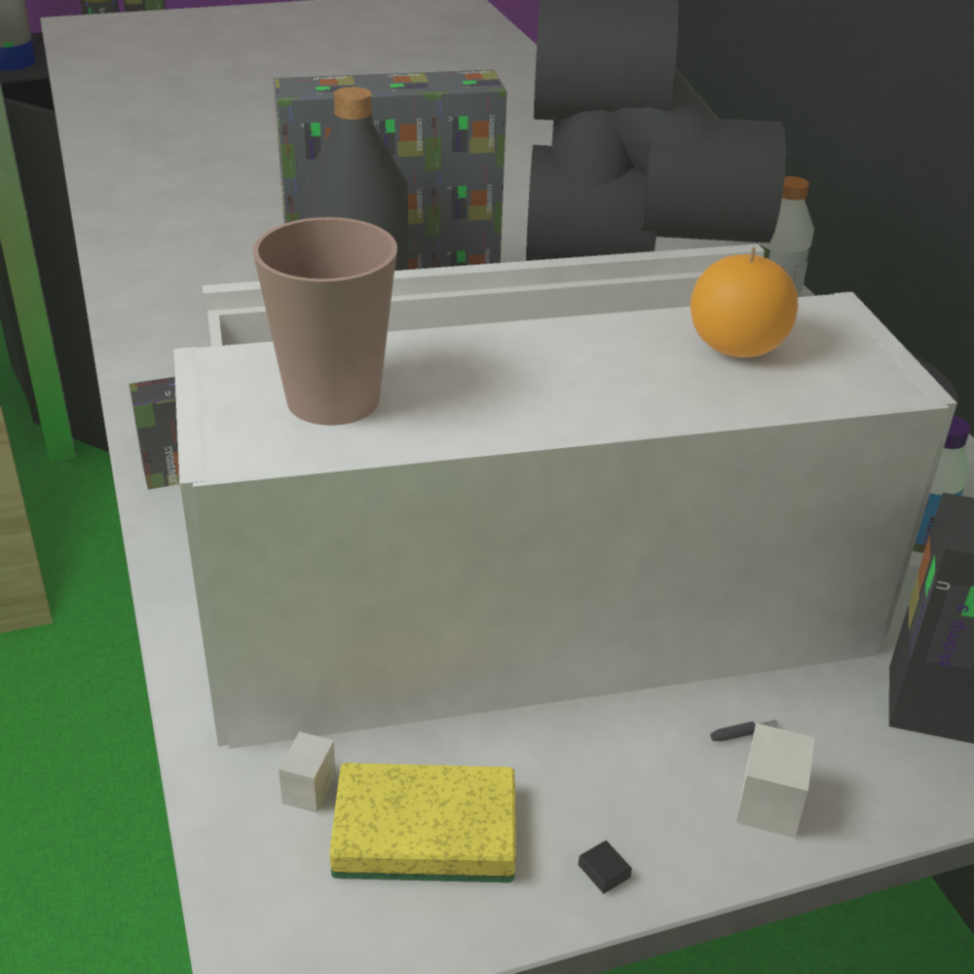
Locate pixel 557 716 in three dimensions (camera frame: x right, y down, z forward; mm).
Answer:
(50, 164, 899)

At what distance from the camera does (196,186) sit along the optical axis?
5.298 feet

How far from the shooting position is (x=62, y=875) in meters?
1.666

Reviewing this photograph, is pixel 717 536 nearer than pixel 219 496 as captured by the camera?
No

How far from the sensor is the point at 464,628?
847 millimetres

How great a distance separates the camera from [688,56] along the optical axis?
1.972m

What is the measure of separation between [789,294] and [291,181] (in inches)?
19.49

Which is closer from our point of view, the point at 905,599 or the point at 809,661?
the point at 809,661

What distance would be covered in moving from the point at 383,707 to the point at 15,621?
133.6 cm

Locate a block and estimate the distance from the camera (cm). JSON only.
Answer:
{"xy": [605, 866], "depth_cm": 78.5}

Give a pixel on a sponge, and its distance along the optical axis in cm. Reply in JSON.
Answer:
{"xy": [425, 823], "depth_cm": 79.0}

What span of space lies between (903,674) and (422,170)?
0.604 meters

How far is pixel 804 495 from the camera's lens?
842 millimetres

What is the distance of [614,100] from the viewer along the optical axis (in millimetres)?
1035

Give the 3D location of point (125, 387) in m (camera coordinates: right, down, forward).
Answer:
(-0.353, -0.097, 1.230)

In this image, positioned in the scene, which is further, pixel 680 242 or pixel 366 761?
pixel 680 242

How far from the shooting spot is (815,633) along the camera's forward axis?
3.044 feet

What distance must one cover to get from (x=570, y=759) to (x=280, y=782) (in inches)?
7.78

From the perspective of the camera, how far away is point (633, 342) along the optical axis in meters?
0.880
